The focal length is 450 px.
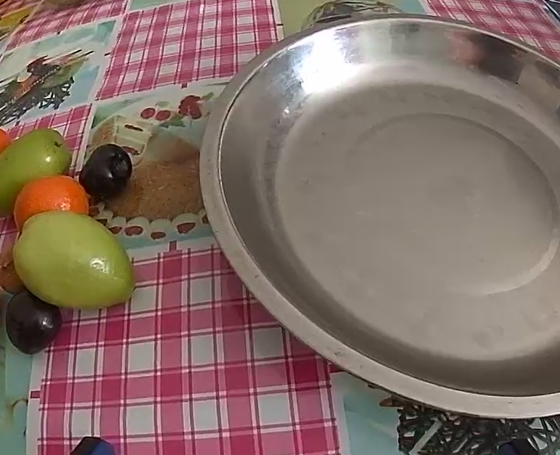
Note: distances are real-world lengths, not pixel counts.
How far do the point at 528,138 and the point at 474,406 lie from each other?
0.180 m

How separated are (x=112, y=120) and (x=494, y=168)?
0.734 feet

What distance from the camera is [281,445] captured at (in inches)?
5.80

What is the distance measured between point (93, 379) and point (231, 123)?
0.128 m

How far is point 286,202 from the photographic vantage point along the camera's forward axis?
21.0 cm

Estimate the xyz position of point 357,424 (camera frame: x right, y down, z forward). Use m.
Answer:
(0.029, 0.072, 0.150)

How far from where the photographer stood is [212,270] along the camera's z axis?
19.2 centimetres

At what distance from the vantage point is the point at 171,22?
0.324 meters

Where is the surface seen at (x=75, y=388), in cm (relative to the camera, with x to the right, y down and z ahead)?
(-8.7, 6.4, 16.4)

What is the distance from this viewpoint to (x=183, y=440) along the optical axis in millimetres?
150

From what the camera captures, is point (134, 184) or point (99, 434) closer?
point (99, 434)

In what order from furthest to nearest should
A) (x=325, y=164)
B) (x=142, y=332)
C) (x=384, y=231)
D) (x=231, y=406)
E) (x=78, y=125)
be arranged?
1. (x=78, y=125)
2. (x=325, y=164)
3. (x=384, y=231)
4. (x=142, y=332)
5. (x=231, y=406)

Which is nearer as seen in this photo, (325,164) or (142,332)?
(142,332)

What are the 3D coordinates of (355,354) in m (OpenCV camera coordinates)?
(0.024, 0.039, 0.133)

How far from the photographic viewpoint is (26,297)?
0.170 m

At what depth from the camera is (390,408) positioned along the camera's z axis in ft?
0.502

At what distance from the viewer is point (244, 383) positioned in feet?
0.531

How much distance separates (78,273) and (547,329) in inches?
7.80

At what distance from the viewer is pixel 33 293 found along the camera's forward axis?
0.561 feet

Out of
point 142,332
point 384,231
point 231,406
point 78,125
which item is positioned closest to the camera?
point 231,406

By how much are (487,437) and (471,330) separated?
4.5cm

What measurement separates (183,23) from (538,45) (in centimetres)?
28.1
